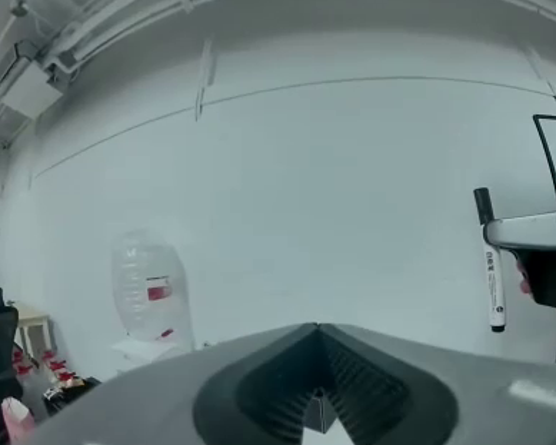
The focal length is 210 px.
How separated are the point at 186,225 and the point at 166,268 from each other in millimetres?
232

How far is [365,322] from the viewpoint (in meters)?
0.81

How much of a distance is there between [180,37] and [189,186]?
1.32 meters

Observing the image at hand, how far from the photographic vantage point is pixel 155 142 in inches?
47.68

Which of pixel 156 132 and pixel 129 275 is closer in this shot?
pixel 129 275

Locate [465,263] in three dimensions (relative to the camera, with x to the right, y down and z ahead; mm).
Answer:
(804, 192, 720)

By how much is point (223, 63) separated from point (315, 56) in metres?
0.58

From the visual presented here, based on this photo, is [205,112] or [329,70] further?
[205,112]

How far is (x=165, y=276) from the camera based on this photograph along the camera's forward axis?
0.95 meters

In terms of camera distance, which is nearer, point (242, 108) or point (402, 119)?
point (402, 119)

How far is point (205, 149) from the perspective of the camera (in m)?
1.11

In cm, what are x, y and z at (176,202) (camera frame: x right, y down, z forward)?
(-53.7, -10.2, 111.0)

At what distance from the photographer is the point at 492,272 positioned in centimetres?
14.1

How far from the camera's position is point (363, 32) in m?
0.98

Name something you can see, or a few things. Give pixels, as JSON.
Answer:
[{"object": "marker", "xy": [492, 276]}]

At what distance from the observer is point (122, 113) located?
1351mm

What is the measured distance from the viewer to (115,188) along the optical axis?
4.111 ft

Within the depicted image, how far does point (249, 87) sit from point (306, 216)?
2.624ft
